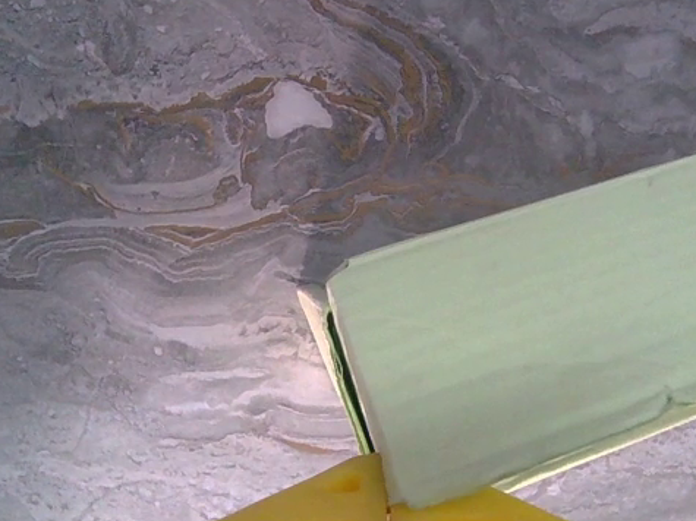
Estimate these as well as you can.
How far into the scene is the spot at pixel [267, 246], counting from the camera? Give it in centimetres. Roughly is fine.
Looks like 19cm.

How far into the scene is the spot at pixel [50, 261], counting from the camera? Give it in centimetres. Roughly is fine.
Looks like 18cm.

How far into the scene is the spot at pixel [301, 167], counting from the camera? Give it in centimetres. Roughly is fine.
Looks like 19cm.

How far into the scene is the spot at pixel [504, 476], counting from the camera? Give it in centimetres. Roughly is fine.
Looks like 8cm.

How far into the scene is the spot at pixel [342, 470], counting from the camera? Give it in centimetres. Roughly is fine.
Looks like 8cm.

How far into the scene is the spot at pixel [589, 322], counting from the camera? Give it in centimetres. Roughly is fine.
Looks like 9cm.

